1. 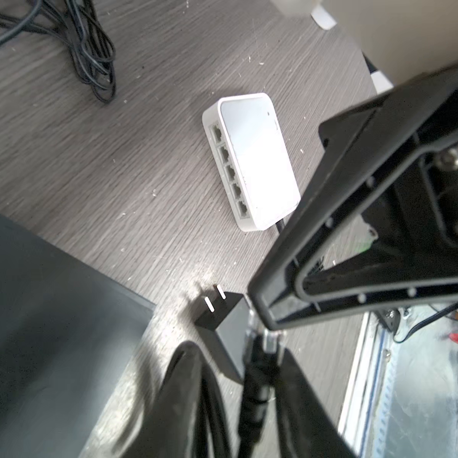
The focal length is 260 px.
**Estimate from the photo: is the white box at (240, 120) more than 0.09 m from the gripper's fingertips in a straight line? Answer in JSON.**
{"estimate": true}

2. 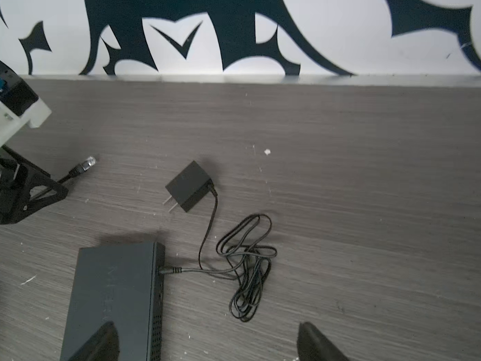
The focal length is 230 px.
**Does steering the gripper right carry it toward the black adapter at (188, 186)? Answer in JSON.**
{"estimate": false}

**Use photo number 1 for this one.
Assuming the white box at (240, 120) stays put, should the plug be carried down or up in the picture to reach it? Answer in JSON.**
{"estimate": "up"}

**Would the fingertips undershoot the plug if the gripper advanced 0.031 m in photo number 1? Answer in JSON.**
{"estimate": true}

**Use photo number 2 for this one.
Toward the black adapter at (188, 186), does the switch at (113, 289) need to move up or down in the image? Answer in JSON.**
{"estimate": "up"}

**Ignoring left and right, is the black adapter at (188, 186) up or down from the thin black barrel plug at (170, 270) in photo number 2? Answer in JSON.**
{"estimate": "up"}

